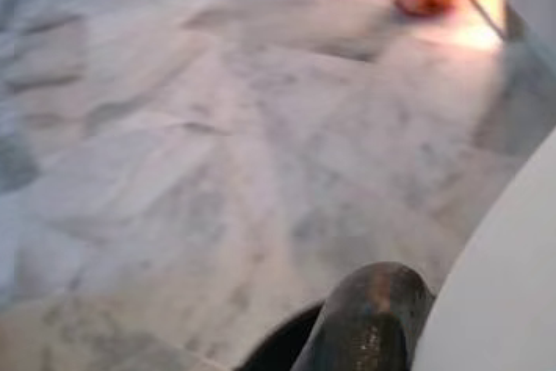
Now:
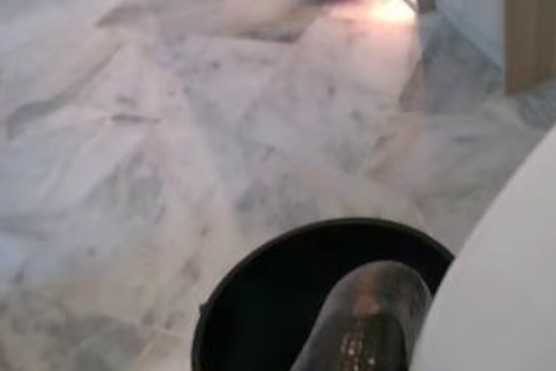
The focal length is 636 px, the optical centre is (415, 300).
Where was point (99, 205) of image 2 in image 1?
[160, 217]
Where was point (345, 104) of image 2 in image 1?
[416, 133]
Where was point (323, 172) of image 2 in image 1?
[385, 207]
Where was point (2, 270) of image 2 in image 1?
[60, 273]
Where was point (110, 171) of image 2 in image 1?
[175, 181]
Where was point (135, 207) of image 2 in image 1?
[194, 222]
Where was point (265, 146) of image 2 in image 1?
[330, 171]
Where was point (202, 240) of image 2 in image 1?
[255, 266]
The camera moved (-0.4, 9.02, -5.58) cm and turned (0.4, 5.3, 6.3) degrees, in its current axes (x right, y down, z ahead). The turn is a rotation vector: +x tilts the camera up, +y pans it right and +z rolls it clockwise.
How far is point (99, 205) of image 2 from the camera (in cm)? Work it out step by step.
Same point in image 1: (160, 217)
Lens distortion: small
With the camera's turn undone = (160, 217) rotated by (-0.4, -5.3, -6.3) degrees = (81, 251)
Disparity in y = 251 - 205 = 46 px
Pixels from centre = 251 - 300 = -49 px
Depth = (focal length · move down - pixels from centre · move ahead) / disparity = (636 · 9.02 - (-49) · (-5.58)) / 46 = (5736.72 - 273.42) / 46 = 5463.3 / 46 = 118.8 cm
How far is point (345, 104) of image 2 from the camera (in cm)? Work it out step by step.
Same point in image 1: (416, 133)
Lens distortion: small
With the camera's turn undone = (416, 133) rotated by (-0.4, -5.3, -6.3) degrees = (339, 141)
Disparity in y = 141 - 104 = 37 px
Pixels from centre = 141 - 300 = -159 px
Depth = (focal length · move down - pixels from centre · move ahead) / disparity = (636 · 9.02 - (-159) · (-5.58)) / 37 = (5736.72 - 887.22) / 37 = 4849.5 / 37 = 131.1 cm
